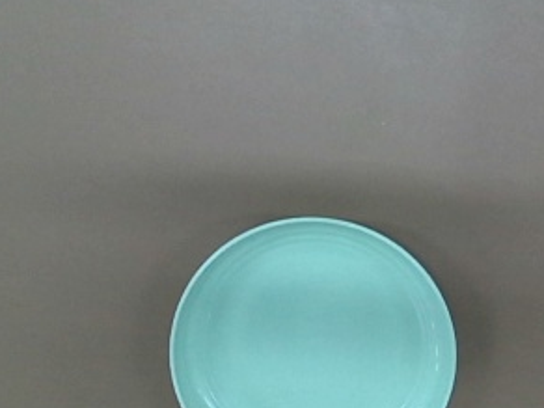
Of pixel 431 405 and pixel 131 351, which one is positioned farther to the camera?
pixel 131 351

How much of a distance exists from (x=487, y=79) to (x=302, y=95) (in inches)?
5.01

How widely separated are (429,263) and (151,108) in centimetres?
22.3

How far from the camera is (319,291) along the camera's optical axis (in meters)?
0.52

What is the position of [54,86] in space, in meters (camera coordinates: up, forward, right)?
(0.082, 0.515, -0.150)

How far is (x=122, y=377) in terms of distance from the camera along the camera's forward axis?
0.55 metres

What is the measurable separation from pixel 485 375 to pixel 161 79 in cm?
31.3

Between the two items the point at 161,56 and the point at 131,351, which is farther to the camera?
the point at 131,351

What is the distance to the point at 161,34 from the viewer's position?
50.1 centimetres

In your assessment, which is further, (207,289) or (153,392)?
(153,392)

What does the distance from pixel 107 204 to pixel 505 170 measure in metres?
0.28

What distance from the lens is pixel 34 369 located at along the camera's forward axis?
55.4 cm

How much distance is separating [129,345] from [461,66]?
310mm

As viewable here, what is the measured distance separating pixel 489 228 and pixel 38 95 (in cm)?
32.9

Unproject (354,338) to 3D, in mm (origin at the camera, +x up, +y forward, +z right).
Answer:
(-96, 518, 60)

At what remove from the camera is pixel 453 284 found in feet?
1.66

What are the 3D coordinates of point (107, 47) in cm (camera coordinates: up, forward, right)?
(10.8, 50.6, -11.3)

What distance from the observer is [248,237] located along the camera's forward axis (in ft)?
1.62

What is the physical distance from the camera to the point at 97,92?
513mm

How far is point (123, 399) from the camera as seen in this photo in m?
0.55

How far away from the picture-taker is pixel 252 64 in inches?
19.57
